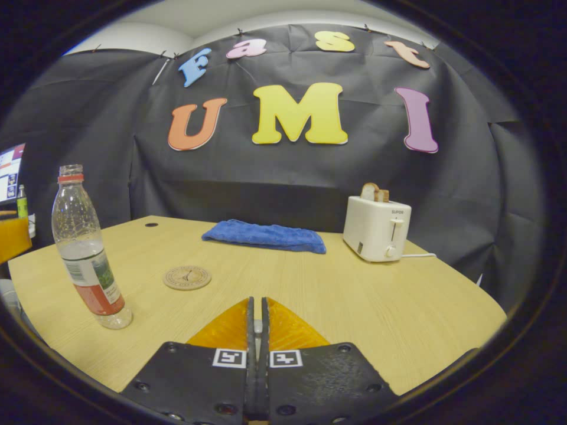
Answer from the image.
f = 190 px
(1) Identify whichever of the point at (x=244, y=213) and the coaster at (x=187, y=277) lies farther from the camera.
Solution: The point at (x=244, y=213).
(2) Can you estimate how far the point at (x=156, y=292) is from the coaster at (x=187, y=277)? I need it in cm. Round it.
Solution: 7 cm.
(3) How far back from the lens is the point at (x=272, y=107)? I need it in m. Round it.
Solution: 0.65 m.
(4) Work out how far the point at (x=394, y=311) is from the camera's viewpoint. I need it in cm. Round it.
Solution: 22 cm.
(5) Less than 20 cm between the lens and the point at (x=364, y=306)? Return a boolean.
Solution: False
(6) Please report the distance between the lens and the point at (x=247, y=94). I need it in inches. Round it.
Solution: 26 in.
